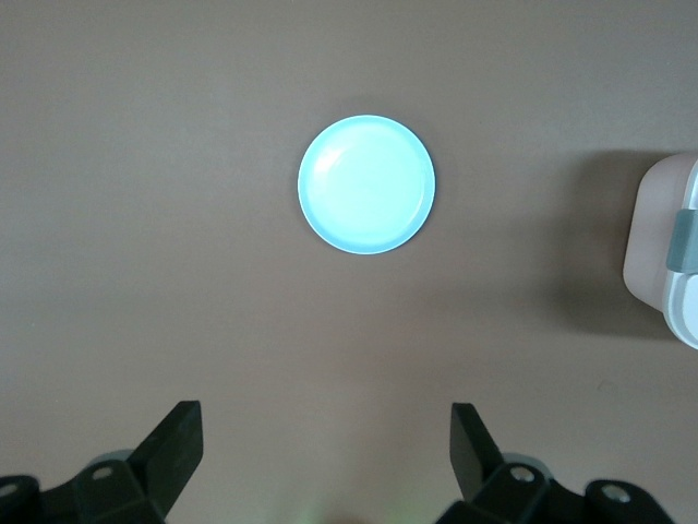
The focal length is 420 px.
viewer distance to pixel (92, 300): 25.5 in
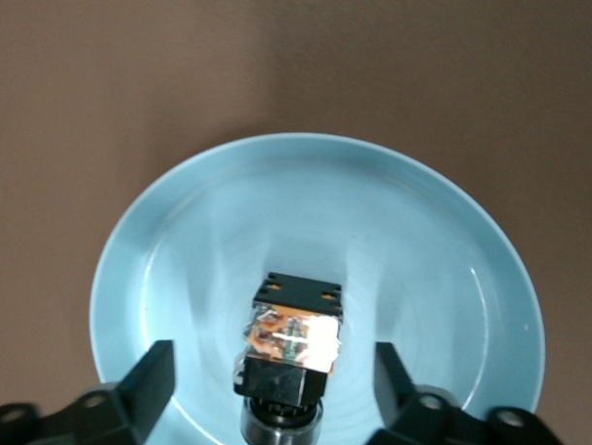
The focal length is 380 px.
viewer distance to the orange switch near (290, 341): 5.5 in
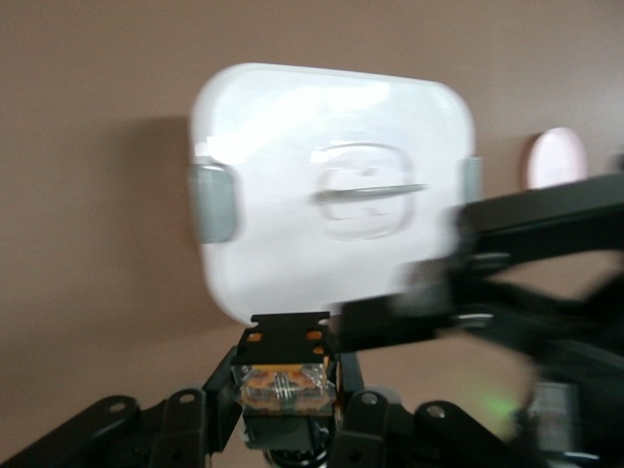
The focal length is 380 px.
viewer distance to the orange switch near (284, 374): 4.8 in
